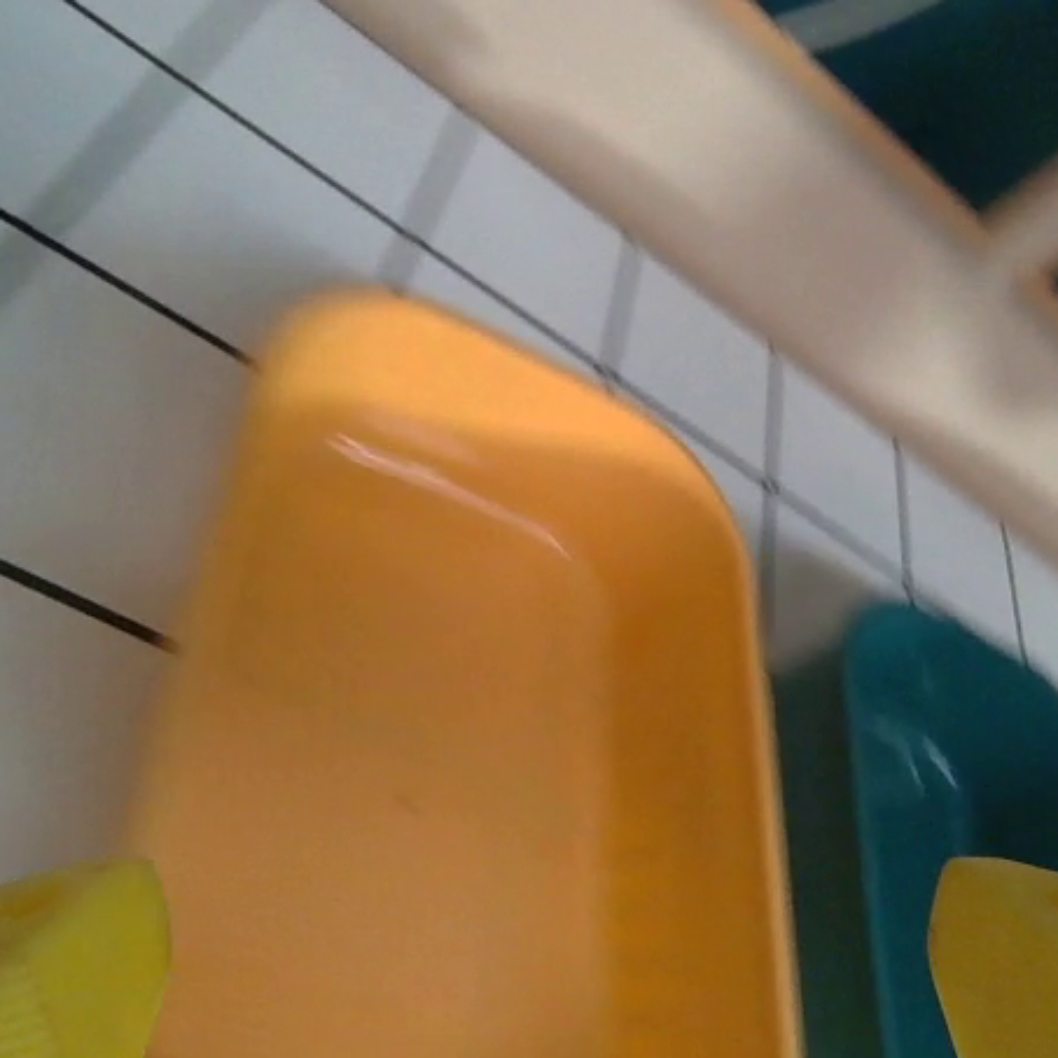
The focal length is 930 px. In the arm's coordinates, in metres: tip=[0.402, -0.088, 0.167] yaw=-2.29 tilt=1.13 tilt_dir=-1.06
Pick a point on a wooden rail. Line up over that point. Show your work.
Wooden rail: pixel (771, 304)
Where the gripper would land: (135, 1022)
Gap right in the picture ≈ 0.239 m
Gap up in the picture ≈ 0.352 m
Picture right, in the arm's axes = (cos(yaw), sin(yaw)) = (cos(-2.29), sin(-2.29)) = (-0.659, -0.752)
Picture up, in the arm's axes = (-sin(yaw), cos(yaw)) = (0.752, -0.659)
Move = gap right × picture right + gap up × picture up = 0.239 × (-0.659, -0.752) + 0.352 × (0.752, -0.659) = (0.107, -0.412) m
Target = tip + move = (0.402, -0.088) + (0.107, -0.412) = (0.509, -0.500) m
Distance to move = √(0.107² + (-0.412)²) = 0.426 m
Already lined up (within 0.02 m)? 0.426 ≥ 0.02, so no
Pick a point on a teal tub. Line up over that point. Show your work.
Teal tub: pixel (970, 771)
Where the gripper would land: (135, 1022)
Gap right in the picture ≈ 0.327 m
Gap up in the picture ≈ 0.117 m
Picture right, in the arm's axes = (cos(yaw), sin(yaw)) = (cos(-2.29), sin(-2.29)) = (-0.659, -0.752)
Picture up, in the arm's axes = (-sin(yaw), cos(yaw)) = (0.752, -0.659)
Move = gap right × picture right + gap up × picture up = 0.327 × (-0.659, -0.752) + 0.117 × (0.752, -0.659) = (-0.128, -0.323) m
Target = tip + move = (0.402, -0.088) + (-0.128, -0.323) = (0.274, -0.411) m
Distance to move = √((-0.128)² + (-0.323)²) = 0.347 m
Already lined up (within 0.02 m)? 0.347 ≥ 0.02, so no
